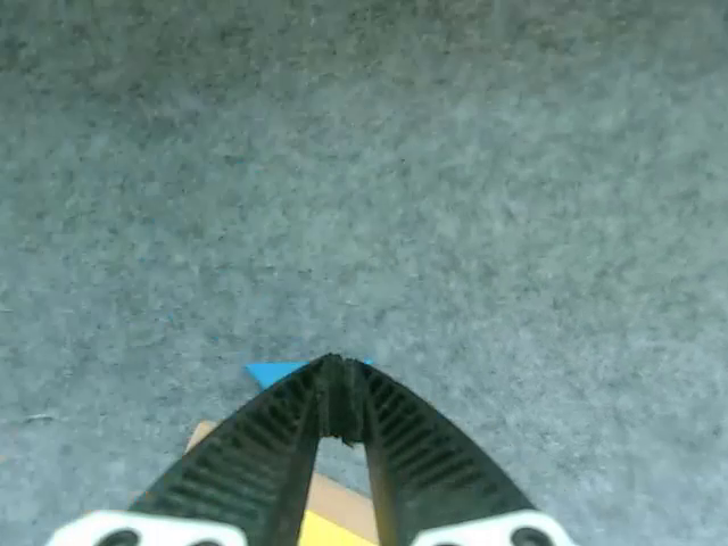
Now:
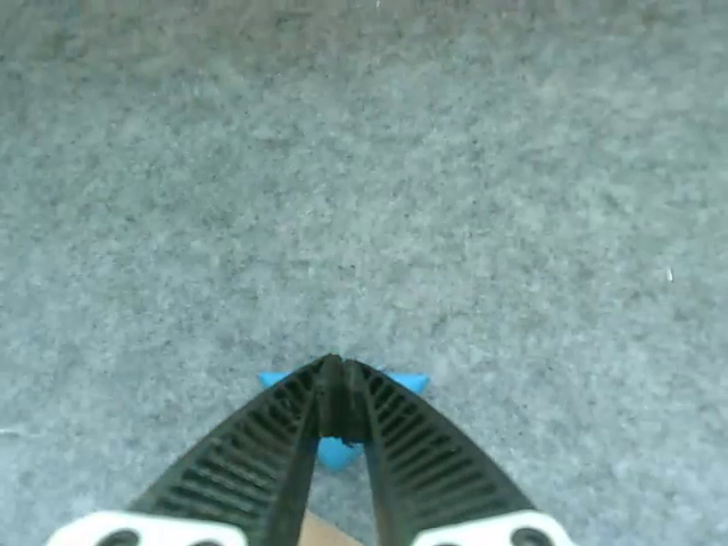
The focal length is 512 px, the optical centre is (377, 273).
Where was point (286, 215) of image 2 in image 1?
[250, 226]
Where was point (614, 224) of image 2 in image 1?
[507, 232]
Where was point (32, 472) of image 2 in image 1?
[69, 445]
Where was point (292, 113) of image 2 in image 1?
[245, 130]
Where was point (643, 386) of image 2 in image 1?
[521, 354]
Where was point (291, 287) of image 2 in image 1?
[261, 289]
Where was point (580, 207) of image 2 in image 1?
[482, 218]
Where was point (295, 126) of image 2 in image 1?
[249, 144]
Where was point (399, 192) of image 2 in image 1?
[343, 205]
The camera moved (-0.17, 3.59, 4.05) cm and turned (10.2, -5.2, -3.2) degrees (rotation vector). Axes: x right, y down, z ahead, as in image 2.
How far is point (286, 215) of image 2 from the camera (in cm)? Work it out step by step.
In image 1: (250, 226)
Lens distortion: small
Without the rotation = (250, 226) rotated by (-10.2, 5.2, 3.2) degrees = (299, 312)
Parallax in y = 312 - 215 = 97 px
Pixels from centre = 312 - 273 = 39 px
Depth = (focal length * move down - pixels from centre * move ahead) / parallax = (512 * 3.59 - 39 * 4.05) / 97 = (1838.08 - 157.95) / 97 = 1680.13 / 97 = 17.3 cm
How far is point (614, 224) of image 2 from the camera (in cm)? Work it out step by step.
In image 1: (507, 232)
Lens distortion: small
Without the rotation = (507, 232) rotated by (-10.2, 5.2, 3.2) degrees = (558, 332)
Parallax in y = 332 - 224 = 108 px
Pixels from centre = 332 - 273 = 59 px
Depth = (focal length * move down - pixels from centre * move ahead) / parallax = (512 * 3.59 - 59 * 4.05) / 108 = (1838.08 - 238.95) / 108 = 1599.13 / 108 = 14.8 cm
